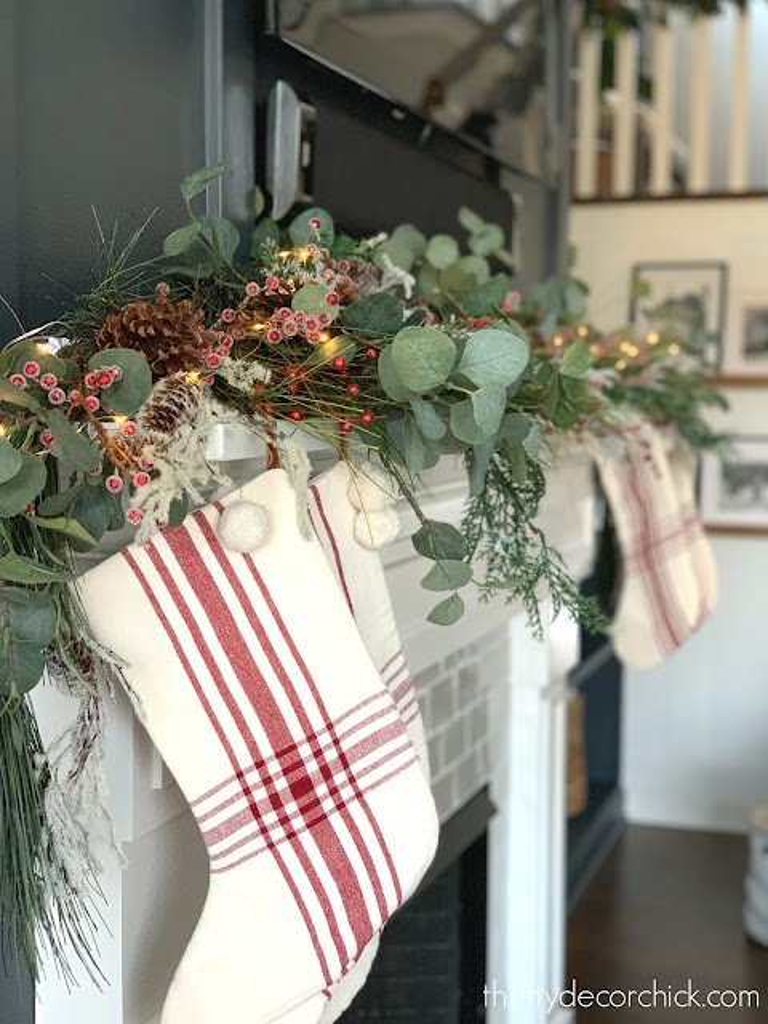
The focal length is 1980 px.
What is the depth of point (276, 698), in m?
2.46
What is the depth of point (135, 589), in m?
2.43
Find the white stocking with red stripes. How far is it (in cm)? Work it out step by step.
Pixel: (650, 556)
Edge pixels: (640, 437), (658, 663)
Span in pixels = sqrt((658 - 640)^2 + (663 - 437)^2) = 227 px
Actual span: about 46.0 cm
Depth = focal length * actual span / span in pixels = 1980 * 46.0 / 227 = 401.2 cm
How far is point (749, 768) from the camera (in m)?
5.42
